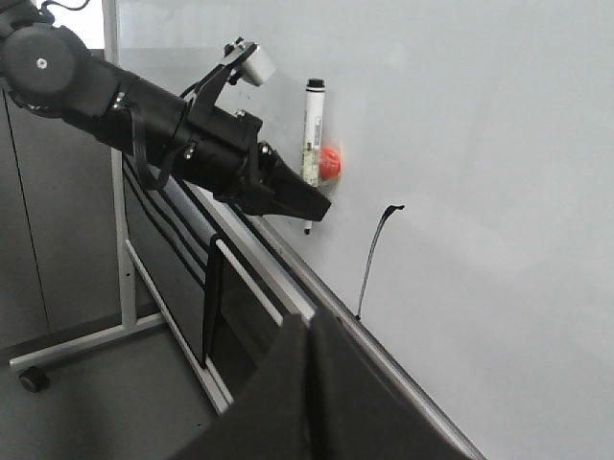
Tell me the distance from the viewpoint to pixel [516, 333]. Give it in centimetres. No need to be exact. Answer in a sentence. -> Its depth is about 29 centimeters.
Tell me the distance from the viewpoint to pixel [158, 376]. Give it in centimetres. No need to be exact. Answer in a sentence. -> Its depth is about 125 centimeters.
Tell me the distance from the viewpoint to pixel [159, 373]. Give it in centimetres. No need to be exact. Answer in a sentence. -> Its depth is about 126 centimeters.
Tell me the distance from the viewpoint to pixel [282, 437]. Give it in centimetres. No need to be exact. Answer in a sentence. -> Its depth is about 6 centimeters.
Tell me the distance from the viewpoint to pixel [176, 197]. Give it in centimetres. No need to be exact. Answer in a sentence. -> Its depth is about 75 centimeters.
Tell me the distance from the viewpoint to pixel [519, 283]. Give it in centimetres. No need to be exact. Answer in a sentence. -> Its depth is about 28 centimeters.
